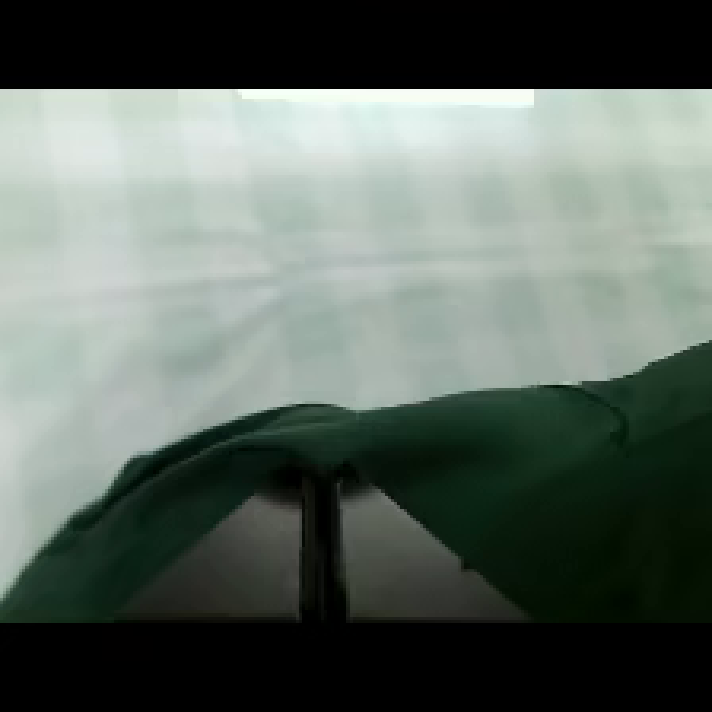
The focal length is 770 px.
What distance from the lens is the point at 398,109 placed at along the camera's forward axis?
1.755 feet

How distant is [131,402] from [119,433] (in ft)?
0.061

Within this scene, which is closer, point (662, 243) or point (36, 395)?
point (36, 395)

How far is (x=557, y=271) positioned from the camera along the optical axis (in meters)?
0.544

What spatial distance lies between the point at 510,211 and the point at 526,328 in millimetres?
90

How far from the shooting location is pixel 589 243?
56.3 centimetres

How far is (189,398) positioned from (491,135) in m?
0.304

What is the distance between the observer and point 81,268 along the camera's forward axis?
0.421 meters

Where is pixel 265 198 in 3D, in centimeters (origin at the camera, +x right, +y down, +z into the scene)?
(-4.1, -10.6, 47.6)

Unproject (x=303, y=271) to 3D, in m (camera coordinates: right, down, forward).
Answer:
(-0.017, -0.060, 0.471)

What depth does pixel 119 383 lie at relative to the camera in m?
0.411

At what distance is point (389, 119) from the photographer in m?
0.529

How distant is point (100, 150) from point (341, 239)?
0.154 meters

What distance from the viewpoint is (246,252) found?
0.460m

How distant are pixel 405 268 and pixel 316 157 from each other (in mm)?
93

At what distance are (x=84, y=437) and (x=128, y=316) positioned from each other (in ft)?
0.235

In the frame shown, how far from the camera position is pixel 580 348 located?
0.530 metres

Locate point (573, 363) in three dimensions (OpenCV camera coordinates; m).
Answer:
(0.166, -0.003, 0.523)

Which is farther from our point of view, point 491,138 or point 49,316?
point 491,138

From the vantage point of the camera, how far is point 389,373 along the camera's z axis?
47.1 cm
